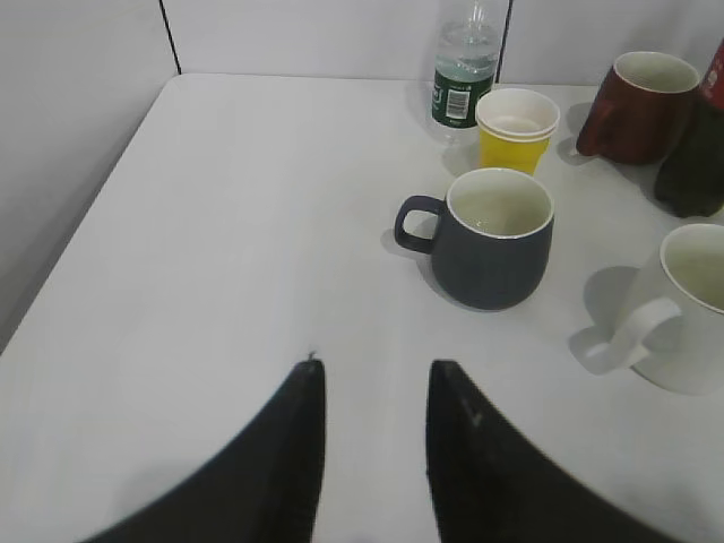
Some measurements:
Put a dot at the midpoint of the cup and the handle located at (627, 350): is the cup to the dot's right or left?
Options: right | left
left
To bring the handle into the middle of the view after focusing on the cup, should I tell the operator to pan left or right?
Options: right | left
right
